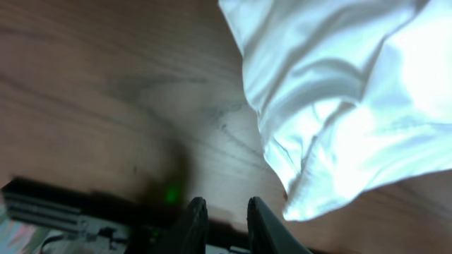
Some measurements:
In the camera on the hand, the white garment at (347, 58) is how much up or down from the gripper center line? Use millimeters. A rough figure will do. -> 41 mm up.
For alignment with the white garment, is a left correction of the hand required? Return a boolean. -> false
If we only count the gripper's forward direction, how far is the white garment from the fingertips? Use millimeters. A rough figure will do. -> I'd say 119 mm.
